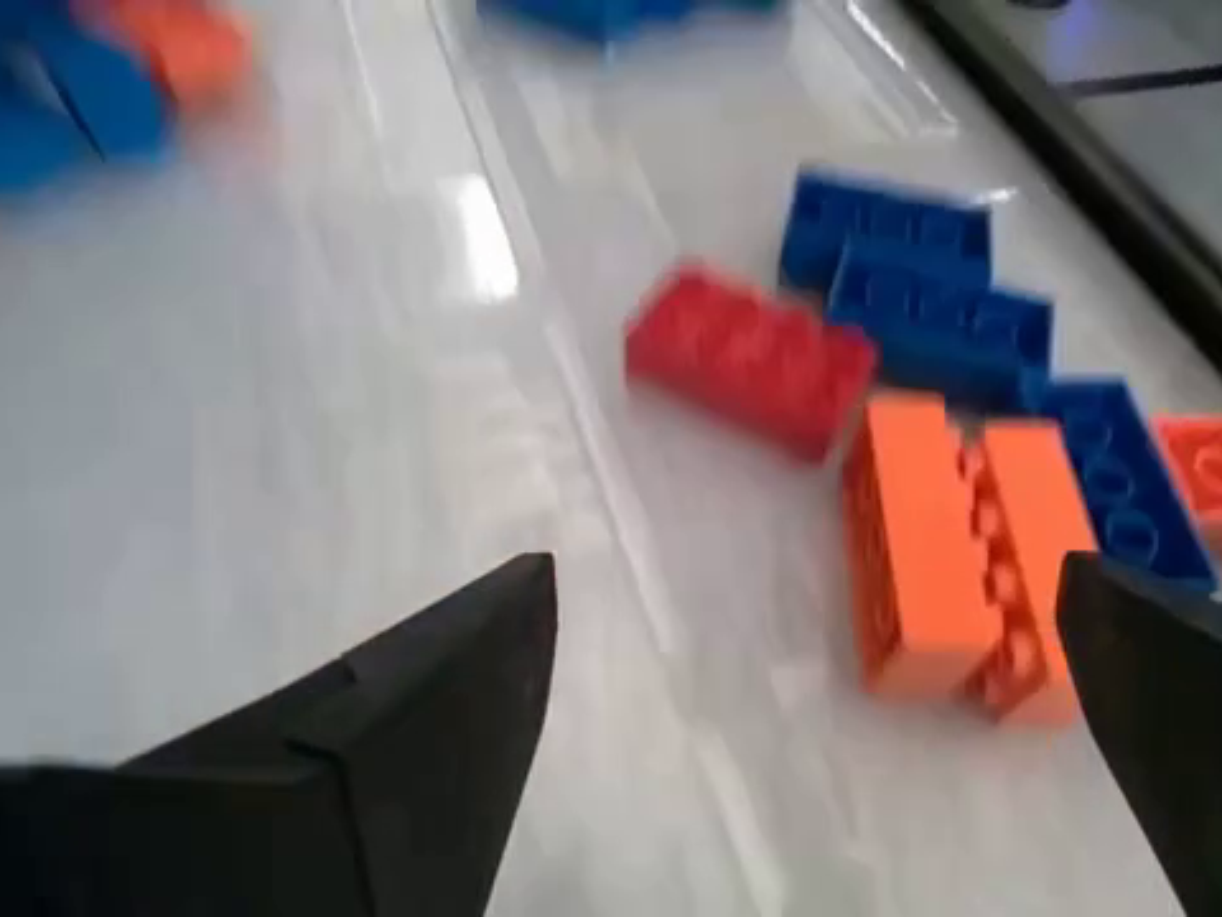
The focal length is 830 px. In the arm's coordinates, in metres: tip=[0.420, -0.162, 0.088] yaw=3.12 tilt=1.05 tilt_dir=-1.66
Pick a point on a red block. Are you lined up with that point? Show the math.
Red block: at (752, 362)
Going straight down, the gripper lands at: (719, 796)
Gap right in the picture ≈ 0.005 m
Gap up in the picture ≈ 0.102 m
Picture right, in the arm's axes = (cos(yaw), sin(yaw)) = (cos(3.12), sin(3.12)) = (-1.000, 0.022)
Picture up, in the arm's axes = (-sin(yaw), cos(yaw)) = (-0.022, -1.000)
Move = gap right · picture right + gap up · picture up = 0.005 · (-1.000, 0.022) + 0.102 · (-0.022, -1.000) = (-0.007, -0.102) m
Goal = tip + move = (0.420, -0.162) + (-0.007, -0.102) = (0.413, -0.264) m
Distance to move = √((-0.007)² + (-0.102)²) = 0.102 m
Lined up (within 0.02 m)? 0.102 ≥ 0.02, so no
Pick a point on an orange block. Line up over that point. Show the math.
Orange block: at (950, 551)
Going straight down, the gripper lands at: (719, 796)
Gap right in the picture ≈ 0.045 m
Gap up in the picture ≈ 0.041 m
Picture right, in the arm's axes = (cos(yaw), sin(yaw)) = (cos(3.12), sin(3.12)) = (-1.000, 0.022)
Picture up, in the arm's axes = (-sin(yaw), cos(yaw)) = (-0.022, -1.000)
Move = gap right · picture right + gap up · picture up = 0.045 · (-1.000, 0.022) + 0.041 · (-0.022, -1.000) = (-0.046, -0.040) m
Goal = tip + move = (0.420, -0.162) + (-0.046, -0.040) = (0.374, -0.202) m
Distance to move = √((-0.046)² + (-0.040)²) = 0.061 m
Already lined up (within 0.02 m)? 0.061 ≥ 0.02, so no
